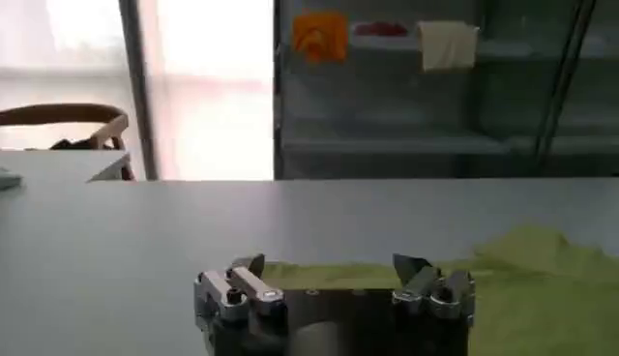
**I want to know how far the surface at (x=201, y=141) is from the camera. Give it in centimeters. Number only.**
174.5

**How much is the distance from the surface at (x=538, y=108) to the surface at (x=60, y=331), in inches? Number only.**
56.3

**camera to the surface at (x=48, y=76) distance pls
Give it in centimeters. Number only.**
160.1

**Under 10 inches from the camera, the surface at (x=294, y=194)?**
no

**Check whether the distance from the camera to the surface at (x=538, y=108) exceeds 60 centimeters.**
yes

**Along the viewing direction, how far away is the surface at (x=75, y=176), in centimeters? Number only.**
62.1

